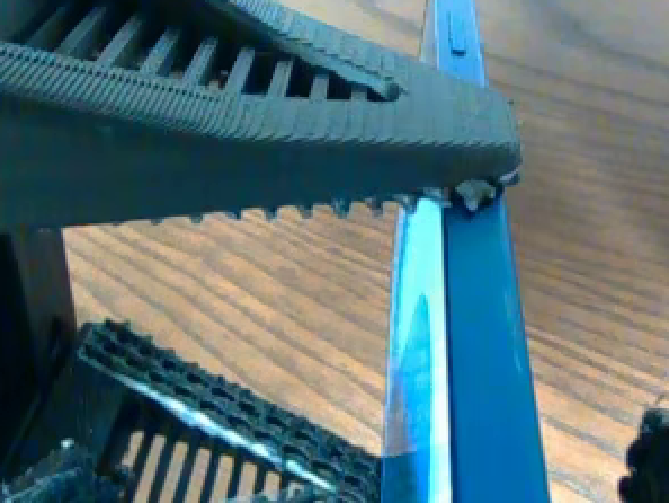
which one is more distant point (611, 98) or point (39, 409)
Point (611, 98)
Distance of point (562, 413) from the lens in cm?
26.7 cm
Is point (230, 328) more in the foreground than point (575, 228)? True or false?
False
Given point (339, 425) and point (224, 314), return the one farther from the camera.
Point (224, 314)
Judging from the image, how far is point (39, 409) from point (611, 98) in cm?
26.1 cm
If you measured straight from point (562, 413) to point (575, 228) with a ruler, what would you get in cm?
7.4 cm
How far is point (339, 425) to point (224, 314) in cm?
8.4 cm
